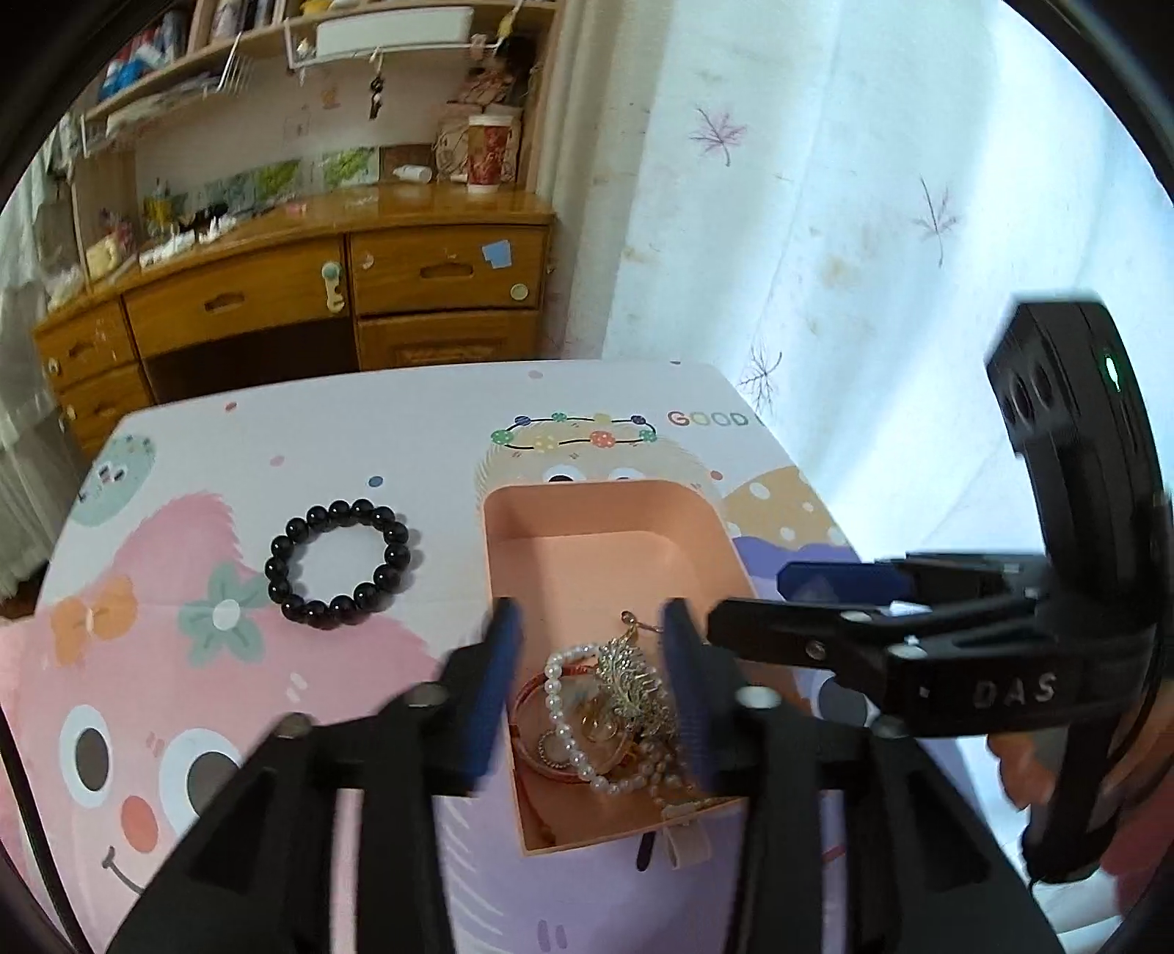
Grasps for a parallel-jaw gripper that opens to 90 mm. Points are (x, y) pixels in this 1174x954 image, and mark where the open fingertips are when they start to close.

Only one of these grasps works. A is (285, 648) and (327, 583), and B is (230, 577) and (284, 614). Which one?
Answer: A

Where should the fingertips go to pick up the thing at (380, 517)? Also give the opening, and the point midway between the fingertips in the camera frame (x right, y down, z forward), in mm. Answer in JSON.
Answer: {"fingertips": [[257, 604], [310, 577]], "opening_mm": 38, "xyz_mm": [-172, 53, 214]}

